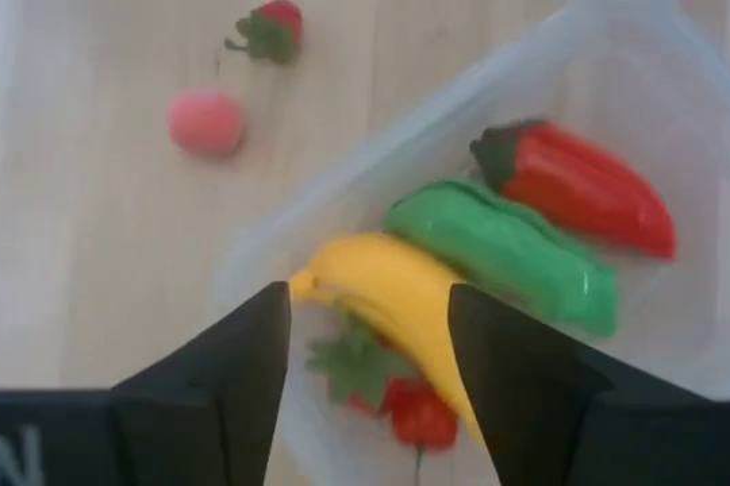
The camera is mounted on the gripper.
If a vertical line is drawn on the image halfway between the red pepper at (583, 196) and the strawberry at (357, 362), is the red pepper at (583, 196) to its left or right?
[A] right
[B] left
A
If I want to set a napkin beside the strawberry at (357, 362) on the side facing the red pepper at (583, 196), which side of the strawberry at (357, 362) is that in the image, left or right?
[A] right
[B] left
A
